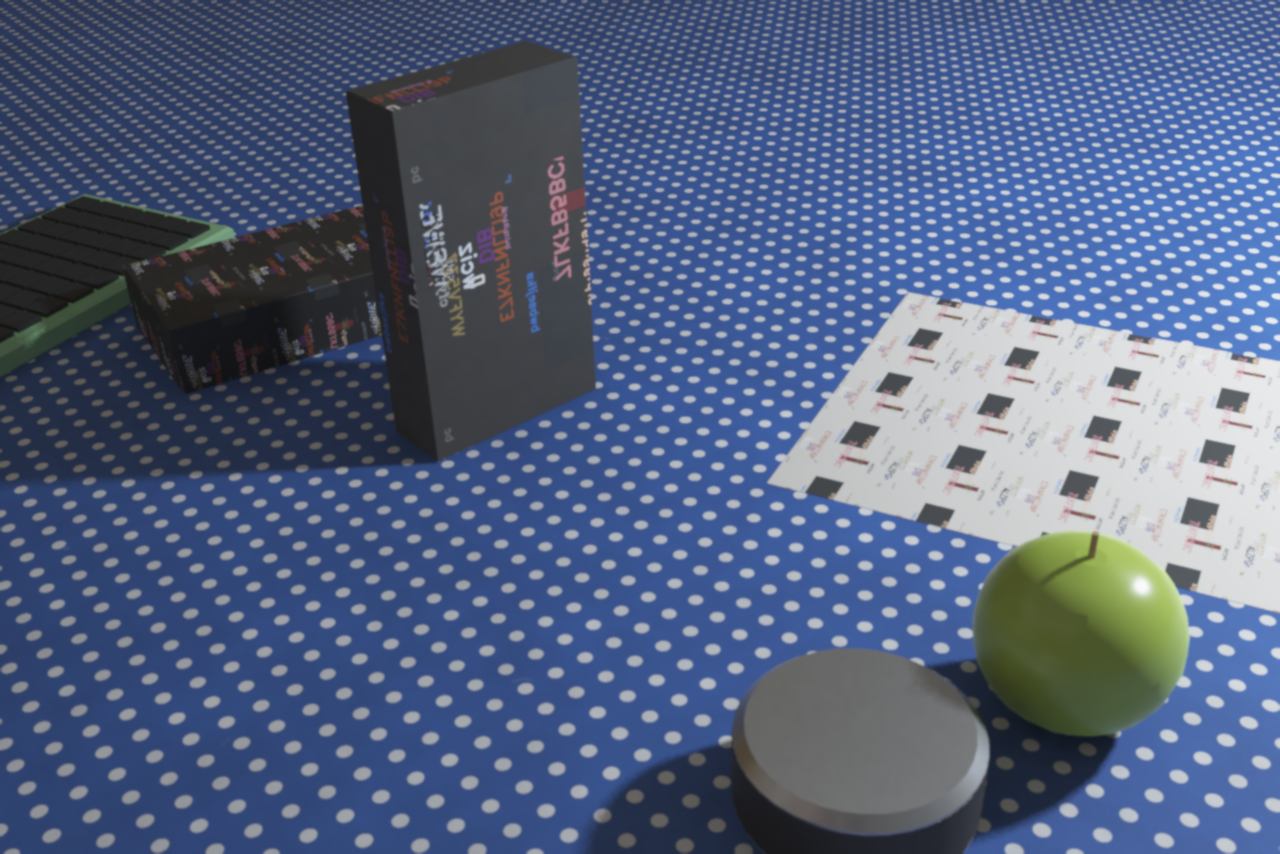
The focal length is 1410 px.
**What's the length of the vector from the can at <857, 758> to the box at <257, 299>?**
about 429 millimetres

**Which is further into the scene, the can at <857, 758> or pixel <1028, 434>?**
pixel <1028, 434>

**How far apart are pixel <841, 659> and pixel <1028, 434> in real space, point to point?**
about 229 millimetres

**Which of the box at <257, 299> and pixel <856, 118> is the camera farther from?**
pixel <856, 118>

**Please tell me the depth of pixel <841, 659> as seen from the camera.**
about 496 millimetres

**Which object lies further away from the lens, pixel <897, 457> or pixel <1179, 313>?**
pixel <1179, 313>

**what is distance between pixel <856, 118> and pixel <10, 271>**
about 591 millimetres

**Find the real distance, not the image one, between pixel <897, 457> and pixel <1179, 313>.**
about 222 millimetres

